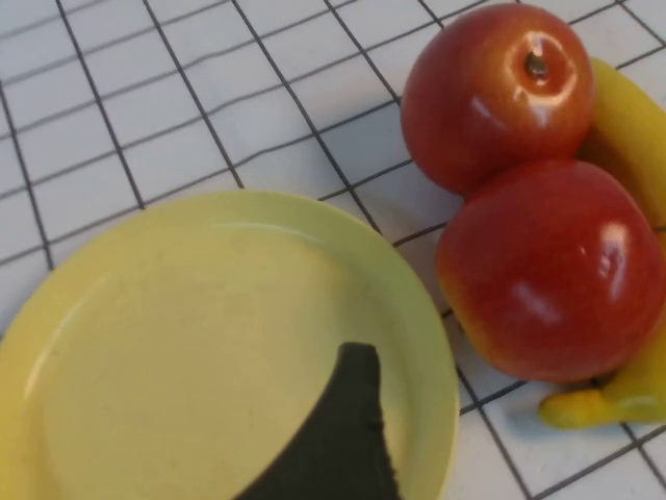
> how far is it the surface at (x=626, y=413) to the yellow plate at (x=156, y=343)
7.6 inches
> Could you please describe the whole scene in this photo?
A round yellow plate lies empty on a white surface with a dark grid pattern. To its right, two red, apple-like fruits sit close together with something yellow and banana-like beside and partly behind them. A dark, blurry shape, probably part of the gripper, reaches in from the bottom edge over the plate.
> How far does the camera sit from the surface at (x=613, y=231)?
8.0 inches
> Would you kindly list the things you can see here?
I can see a yellow plate, two red fruits, a yellow banana-like shape, a white surface with a grid pattern, and a dark blurry shape at the bottom.
> From where this photo was taken, how far away is the surface at (x=61, y=373)?
10.9 inches
> Find the real distance, not the image one, between the surface at (x=464, y=152) and the surface at (x=147, y=423).
6.7 inches
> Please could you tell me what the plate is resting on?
The plate is resting on a white surface with dark grid lines.
